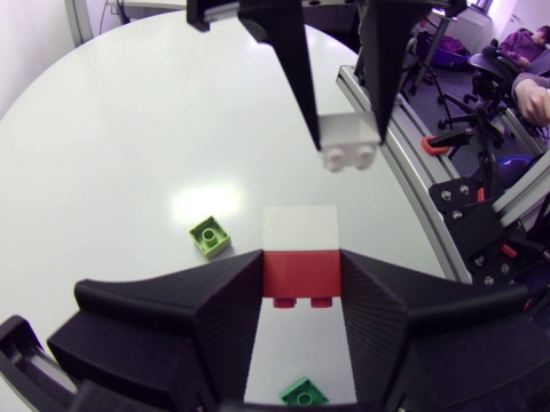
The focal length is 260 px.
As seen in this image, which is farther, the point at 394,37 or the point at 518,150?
the point at 518,150

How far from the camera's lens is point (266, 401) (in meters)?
0.194

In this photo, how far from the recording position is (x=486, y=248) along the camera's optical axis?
0.690 feet

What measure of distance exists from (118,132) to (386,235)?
16.03 inches

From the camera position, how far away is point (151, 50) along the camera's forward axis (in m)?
0.473

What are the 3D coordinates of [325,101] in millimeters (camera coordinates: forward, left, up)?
(403, -83, 174)

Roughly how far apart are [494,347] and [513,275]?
12.48 inches

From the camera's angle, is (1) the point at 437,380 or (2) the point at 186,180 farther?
(2) the point at 186,180

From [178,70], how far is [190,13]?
1.254 ft

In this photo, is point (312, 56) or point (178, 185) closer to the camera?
point (178, 185)

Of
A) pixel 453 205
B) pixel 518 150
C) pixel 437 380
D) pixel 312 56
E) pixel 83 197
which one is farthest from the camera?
pixel 518 150

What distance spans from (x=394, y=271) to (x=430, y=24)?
2.349 m

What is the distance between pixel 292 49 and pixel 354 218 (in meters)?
0.228

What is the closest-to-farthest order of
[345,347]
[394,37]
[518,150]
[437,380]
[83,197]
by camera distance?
[437,380] < [394,37] < [345,347] < [83,197] < [518,150]

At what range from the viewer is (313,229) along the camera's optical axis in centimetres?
11.1

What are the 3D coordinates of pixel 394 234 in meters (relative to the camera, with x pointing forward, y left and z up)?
(0.289, -0.143, -0.036)

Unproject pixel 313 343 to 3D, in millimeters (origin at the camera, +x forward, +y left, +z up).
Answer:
(225, -34, -134)

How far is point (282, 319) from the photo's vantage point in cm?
23.6

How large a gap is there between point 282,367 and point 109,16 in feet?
5.593

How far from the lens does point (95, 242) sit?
0.256 metres

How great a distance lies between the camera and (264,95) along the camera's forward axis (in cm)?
39.8

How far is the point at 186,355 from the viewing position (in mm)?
38

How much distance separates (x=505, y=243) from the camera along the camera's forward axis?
0.726 ft
